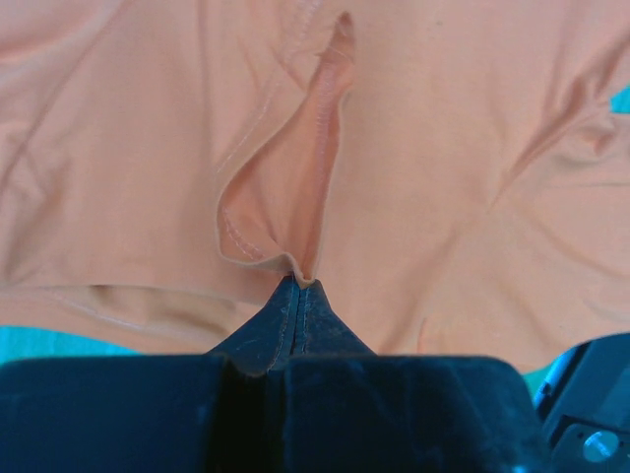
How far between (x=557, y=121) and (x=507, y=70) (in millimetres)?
45

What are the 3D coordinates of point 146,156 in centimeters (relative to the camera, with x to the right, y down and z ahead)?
(-8.9, -4.4, 19.9)

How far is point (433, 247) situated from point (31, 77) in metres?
0.229

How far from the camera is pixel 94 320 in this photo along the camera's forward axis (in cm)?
22.0

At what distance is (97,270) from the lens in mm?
212

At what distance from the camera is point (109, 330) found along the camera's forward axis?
0.732 ft

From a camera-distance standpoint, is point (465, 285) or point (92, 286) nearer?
point (92, 286)

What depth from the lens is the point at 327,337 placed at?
85mm

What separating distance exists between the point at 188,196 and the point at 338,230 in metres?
0.085

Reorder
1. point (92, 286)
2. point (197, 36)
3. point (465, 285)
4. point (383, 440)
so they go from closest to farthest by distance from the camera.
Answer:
point (383, 440)
point (197, 36)
point (92, 286)
point (465, 285)

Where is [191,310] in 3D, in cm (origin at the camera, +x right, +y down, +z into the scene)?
(-7.4, 4.0, 22.5)

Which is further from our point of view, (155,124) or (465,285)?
(465,285)

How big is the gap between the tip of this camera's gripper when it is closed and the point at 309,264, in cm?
7.3

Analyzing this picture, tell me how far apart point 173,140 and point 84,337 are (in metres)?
0.127

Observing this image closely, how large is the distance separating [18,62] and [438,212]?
22.8cm

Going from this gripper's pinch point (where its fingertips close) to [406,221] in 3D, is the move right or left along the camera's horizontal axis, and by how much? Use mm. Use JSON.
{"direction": "right", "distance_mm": 58}

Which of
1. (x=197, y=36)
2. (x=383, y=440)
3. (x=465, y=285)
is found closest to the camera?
(x=383, y=440)

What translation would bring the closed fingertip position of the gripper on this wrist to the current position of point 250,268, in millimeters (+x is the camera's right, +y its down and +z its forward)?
(-32, -1, 69)

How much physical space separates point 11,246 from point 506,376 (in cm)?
24.5

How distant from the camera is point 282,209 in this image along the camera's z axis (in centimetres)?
21.4

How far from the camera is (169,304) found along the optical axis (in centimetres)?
22.3

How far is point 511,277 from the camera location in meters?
0.250

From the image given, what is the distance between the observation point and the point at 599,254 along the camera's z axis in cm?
25.4

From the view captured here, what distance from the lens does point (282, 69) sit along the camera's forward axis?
19.5cm

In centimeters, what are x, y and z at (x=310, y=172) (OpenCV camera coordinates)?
(-0.4, -3.8, 21.2)

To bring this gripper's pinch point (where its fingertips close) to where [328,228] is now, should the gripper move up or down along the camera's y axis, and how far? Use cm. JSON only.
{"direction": "up", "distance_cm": 2.4}

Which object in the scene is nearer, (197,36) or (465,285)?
(197,36)
